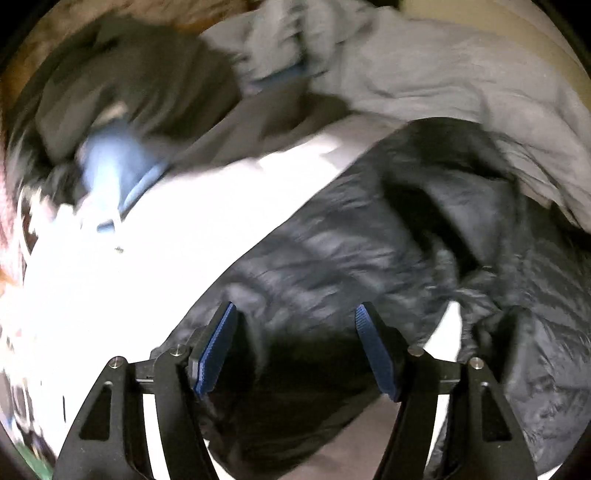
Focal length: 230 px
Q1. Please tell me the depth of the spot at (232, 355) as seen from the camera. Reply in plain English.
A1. 120 millimetres.

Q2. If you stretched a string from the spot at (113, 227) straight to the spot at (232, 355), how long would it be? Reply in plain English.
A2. My estimate is 207 millimetres.

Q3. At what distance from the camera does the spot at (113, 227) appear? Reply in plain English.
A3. Estimated at 200 millimetres.

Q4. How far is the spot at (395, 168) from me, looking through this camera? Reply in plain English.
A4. It's 199 millimetres away.

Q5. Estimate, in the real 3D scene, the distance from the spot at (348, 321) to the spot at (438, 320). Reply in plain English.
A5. About 70 millimetres, straight-line.

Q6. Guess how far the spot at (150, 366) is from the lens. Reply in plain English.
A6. 67 millimetres from the camera.

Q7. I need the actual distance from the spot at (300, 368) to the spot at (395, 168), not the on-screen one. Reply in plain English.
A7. Close to 194 millimetres.

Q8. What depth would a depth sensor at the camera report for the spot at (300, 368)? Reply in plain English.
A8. It's 116 millimetres away.

